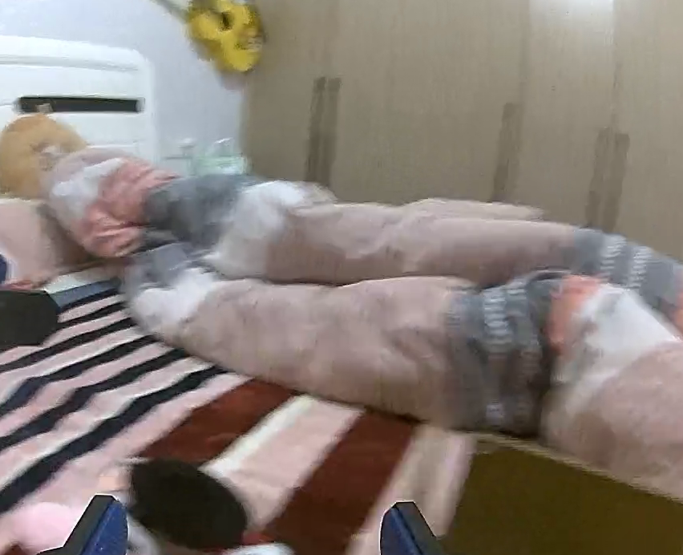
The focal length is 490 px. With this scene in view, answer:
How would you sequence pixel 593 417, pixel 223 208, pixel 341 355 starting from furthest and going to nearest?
pixel 223 208 > pixel 341 355 > pixel 593 417

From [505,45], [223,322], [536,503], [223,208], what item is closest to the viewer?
[536,503]

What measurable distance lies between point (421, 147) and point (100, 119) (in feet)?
4.281

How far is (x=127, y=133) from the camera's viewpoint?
157.2 centimetres

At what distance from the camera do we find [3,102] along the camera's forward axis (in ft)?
3.547

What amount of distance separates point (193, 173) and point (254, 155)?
39.2 cm

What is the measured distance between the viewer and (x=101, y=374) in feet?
1.848

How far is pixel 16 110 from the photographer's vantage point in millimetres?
1128

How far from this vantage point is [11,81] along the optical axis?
1097 millimetres

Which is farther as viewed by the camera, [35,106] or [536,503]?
[35,106]

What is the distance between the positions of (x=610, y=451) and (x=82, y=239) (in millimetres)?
950

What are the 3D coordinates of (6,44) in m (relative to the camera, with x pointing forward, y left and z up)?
(1.056, 0.875, 0.728)

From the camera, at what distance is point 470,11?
1.894 meters

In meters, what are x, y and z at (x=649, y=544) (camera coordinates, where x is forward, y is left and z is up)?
(0.176, -0.154, -0.111)

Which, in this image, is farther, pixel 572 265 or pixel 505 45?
pixel 505 45

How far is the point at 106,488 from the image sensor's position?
34.6 centimetres

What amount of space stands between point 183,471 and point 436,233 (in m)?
0.452

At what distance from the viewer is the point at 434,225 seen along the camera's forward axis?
0.663 metres

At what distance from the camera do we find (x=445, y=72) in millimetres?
2006

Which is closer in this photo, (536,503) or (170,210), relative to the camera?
(536,503)

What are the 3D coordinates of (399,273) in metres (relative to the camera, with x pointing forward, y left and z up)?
(0.643, -0.076, 0.007)

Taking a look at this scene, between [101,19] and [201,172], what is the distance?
86.3cm

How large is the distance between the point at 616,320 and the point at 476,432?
213mm
